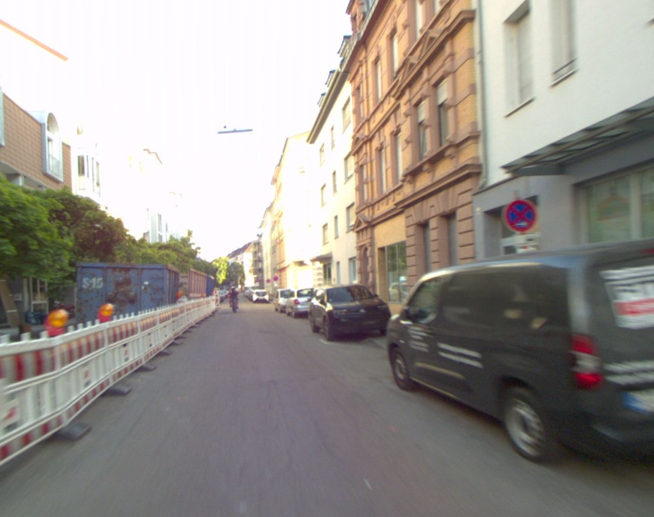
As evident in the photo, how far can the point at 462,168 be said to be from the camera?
13299mm

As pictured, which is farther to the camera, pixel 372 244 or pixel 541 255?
pixel 372 244

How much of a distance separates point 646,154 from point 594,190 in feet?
3.30

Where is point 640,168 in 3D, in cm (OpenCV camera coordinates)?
(415, -119, 775)

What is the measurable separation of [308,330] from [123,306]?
26.3ft

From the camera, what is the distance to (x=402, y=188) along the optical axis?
1802cm

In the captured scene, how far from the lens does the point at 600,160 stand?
327 inches

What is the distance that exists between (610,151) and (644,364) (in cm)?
509

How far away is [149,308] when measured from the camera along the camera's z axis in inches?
497

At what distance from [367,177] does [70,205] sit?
41.9ft

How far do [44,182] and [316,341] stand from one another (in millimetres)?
19329

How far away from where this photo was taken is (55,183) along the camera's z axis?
85.5 feet

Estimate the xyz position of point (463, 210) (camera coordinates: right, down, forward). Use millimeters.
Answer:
(3219, -1143, 13158)

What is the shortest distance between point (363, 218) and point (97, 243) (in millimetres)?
12187

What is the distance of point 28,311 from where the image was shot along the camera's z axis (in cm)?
2131

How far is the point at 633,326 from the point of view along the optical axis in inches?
152

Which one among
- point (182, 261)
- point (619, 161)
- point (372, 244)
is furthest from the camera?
point (182, 261)

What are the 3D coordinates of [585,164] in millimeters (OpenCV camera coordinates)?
(3861, -1417, 8614)

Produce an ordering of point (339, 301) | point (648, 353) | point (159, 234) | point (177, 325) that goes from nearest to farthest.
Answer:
point (648, 353)
point (177, 325)
point (339, 301)
point (159, 234)

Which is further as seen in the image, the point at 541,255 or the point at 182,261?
the point at 182,261

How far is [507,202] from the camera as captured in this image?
10976 millimetres

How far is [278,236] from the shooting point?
7070cm

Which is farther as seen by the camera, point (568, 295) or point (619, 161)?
point (619, 161)
